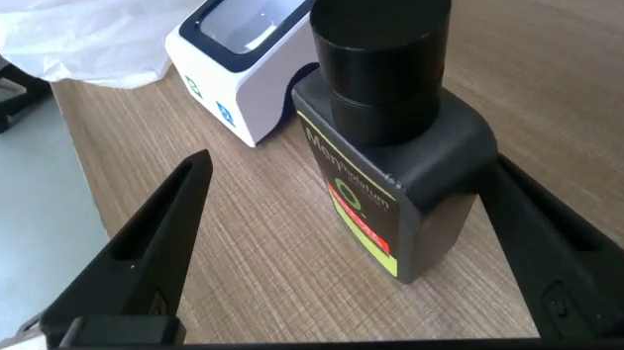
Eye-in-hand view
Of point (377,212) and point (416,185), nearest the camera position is point (416,185).
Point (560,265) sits 0.075m from the camera.
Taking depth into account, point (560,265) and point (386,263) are 0.084m apart.
